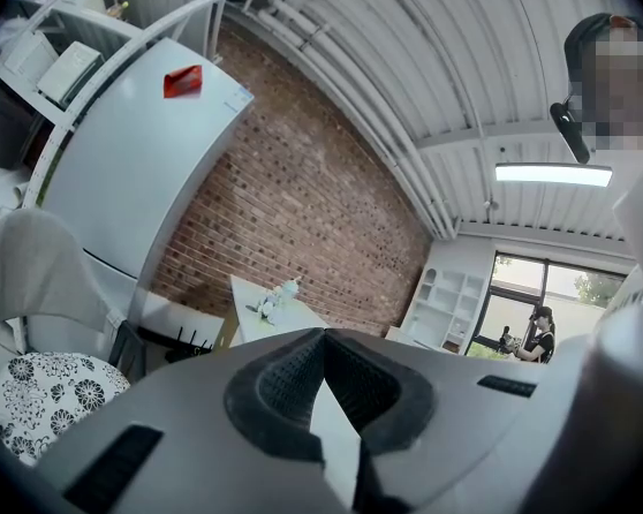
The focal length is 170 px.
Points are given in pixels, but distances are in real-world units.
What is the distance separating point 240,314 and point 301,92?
1772 millimetres

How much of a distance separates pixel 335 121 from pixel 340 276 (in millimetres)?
1582

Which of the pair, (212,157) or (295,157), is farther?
(295,157)

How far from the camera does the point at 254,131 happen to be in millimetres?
1068

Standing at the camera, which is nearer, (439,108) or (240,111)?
(240,111)

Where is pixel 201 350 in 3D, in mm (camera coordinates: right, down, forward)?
(-893, 717, 1076)

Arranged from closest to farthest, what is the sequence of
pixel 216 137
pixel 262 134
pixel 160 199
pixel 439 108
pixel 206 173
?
pixel 160 199 < pixel 216 137 < pixel 206 173 < pixel 262 134 < pixel 439 108

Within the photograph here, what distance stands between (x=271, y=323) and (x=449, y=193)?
2.936m

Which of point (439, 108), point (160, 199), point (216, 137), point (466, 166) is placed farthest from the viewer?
point (466, 166)

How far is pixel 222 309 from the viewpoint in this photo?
122.5cm

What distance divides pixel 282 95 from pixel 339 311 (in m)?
2.197

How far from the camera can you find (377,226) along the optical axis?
201.6 centimetres

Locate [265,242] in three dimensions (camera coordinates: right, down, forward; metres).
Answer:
(-0.436, -0.110, 1.315)

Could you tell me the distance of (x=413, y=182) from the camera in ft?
6.605

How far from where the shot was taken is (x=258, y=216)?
4.081ft

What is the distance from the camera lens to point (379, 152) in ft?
5.912

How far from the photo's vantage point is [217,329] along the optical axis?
1179 millimetres

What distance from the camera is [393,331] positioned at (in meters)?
2.349

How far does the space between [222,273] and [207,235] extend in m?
0.297

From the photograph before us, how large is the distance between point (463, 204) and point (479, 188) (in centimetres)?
47.6

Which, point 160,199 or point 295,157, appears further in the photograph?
point 295,157

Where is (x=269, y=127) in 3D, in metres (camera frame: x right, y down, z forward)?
(-0.411, -1.005, 1.117)

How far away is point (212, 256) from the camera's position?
44.01 inches
